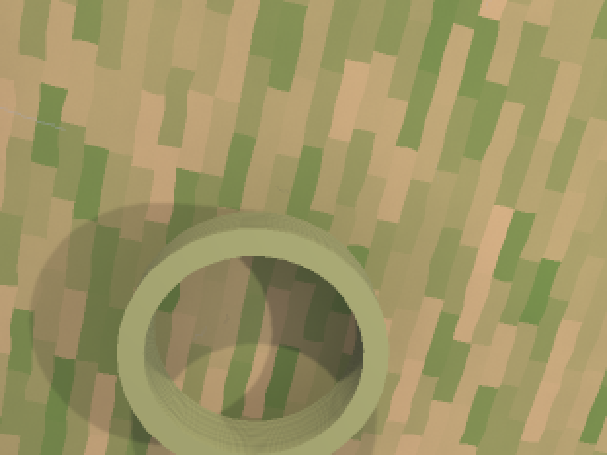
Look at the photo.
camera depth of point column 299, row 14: 25.1 cm.
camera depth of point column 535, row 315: 28.3 cm.
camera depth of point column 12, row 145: 26.0 cm.
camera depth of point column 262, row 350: 28.3 cm.
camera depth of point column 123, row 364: 25.7 cm.
